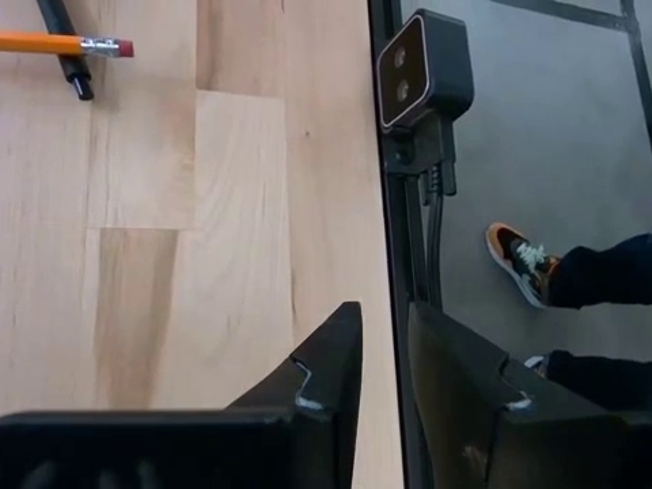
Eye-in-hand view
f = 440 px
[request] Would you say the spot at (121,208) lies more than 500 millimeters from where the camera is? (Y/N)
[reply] N
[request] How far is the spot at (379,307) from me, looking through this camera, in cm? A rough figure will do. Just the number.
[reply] 22
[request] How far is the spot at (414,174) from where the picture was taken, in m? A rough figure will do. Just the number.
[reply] 0.23
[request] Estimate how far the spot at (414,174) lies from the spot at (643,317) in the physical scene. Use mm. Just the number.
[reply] 1459
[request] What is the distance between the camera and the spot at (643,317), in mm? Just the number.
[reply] 1309
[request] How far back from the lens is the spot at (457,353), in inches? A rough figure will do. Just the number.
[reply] 3
